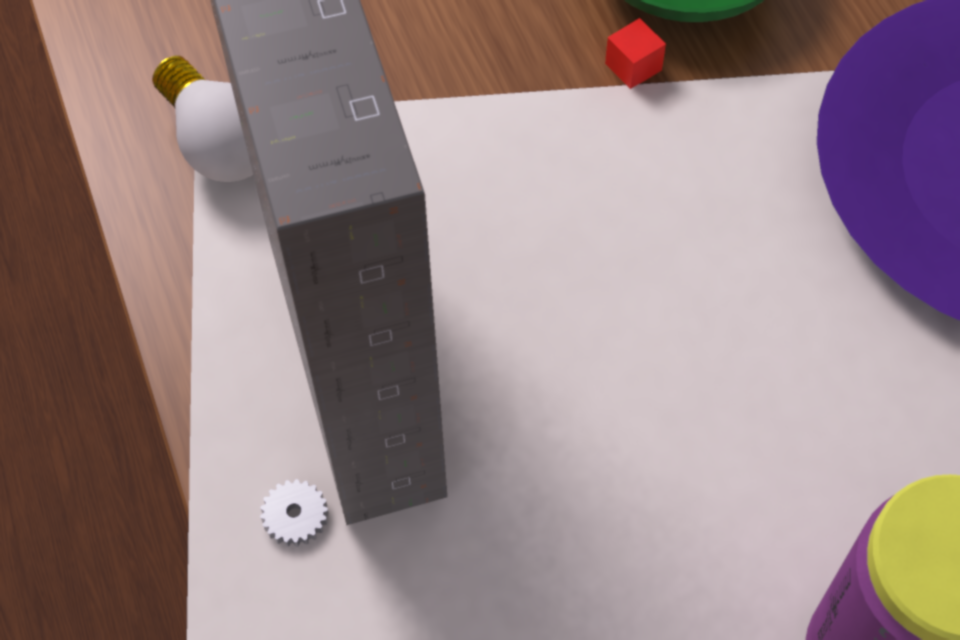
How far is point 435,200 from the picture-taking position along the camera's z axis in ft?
2.942

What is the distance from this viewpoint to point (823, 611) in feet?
2.342

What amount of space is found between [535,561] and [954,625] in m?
0.238

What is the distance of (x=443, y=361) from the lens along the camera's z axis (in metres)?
0.844

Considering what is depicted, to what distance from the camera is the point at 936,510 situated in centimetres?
63.8

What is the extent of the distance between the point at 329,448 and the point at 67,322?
3.569ft

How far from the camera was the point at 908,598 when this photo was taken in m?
0.619

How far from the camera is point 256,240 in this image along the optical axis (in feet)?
2.901

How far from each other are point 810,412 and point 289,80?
38.4cm

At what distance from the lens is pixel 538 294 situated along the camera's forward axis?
2.836 ft

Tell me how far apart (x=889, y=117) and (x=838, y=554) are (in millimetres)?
283

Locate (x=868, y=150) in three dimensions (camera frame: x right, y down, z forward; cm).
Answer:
(23.2, -10.1, 89.8)

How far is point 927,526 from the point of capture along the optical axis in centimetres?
63.4

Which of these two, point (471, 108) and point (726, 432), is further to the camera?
point (471, 108)

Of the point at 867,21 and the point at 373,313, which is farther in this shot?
the point at 867,21

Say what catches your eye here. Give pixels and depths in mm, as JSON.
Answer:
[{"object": "box", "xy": [344, 240], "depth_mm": 562}, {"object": "cube", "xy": [635, 53], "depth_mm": 917}]

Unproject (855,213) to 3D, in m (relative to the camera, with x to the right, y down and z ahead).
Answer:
(0.217, -0.062, 0.869)
